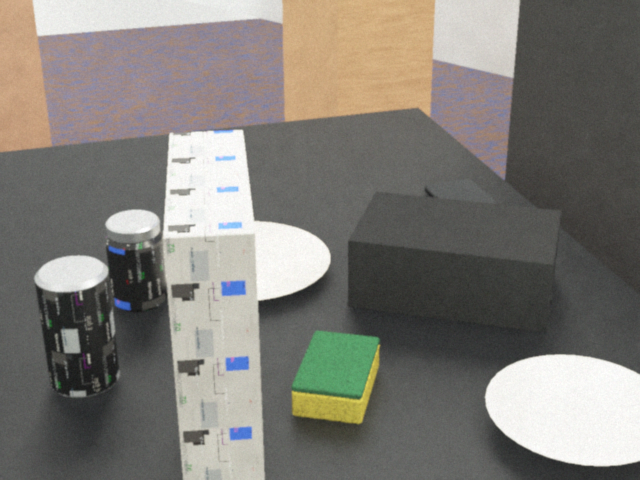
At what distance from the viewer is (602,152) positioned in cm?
149.6

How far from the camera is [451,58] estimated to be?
15.379ft

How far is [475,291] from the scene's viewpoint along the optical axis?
3.462 ft

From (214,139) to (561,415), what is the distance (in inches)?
15.79

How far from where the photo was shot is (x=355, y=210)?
133.1cm

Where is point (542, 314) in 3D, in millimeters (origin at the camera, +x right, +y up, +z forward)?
(230, -77, 1046)

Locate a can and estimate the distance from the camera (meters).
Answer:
[77,326], 0.916 meters

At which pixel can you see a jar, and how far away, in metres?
(136, 260), 1.063 metres

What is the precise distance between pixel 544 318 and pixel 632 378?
5.07 inches

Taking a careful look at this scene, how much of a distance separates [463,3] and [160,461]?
12.976 feet

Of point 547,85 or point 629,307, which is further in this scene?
point 547,85

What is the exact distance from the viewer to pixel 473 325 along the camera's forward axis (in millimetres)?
1070

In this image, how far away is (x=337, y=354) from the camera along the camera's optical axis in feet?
3.150

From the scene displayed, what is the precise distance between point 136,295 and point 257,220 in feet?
0.870

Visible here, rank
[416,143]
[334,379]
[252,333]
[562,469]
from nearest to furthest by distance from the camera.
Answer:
[252,333] → [562,469] → [334,379] → [416,143]

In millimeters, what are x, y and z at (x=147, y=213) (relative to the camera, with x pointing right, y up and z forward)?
(-186, 29, 1091)

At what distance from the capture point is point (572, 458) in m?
0.851

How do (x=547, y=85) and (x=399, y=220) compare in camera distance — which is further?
(x=547, y=85)

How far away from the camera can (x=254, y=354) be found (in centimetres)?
71.8
